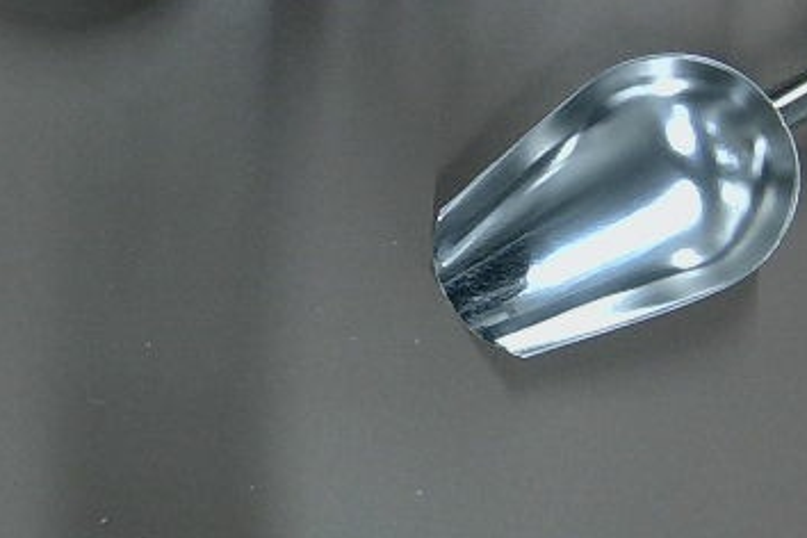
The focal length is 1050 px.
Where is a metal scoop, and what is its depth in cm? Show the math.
Pixel: (650, 194)
Edges: (684, 55), (766, 258)
Apparent size = sqrt((766 - 684)**2 + (258 - 55)**2) = 219 px
True size ~ 8.7 cm
Distance from the camera = focal length * true size / apparent size = 1050 * 8.7 / 219 = 41.7 cm
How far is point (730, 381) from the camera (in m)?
0.44
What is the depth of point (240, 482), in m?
0.45
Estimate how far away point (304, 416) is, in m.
0.45
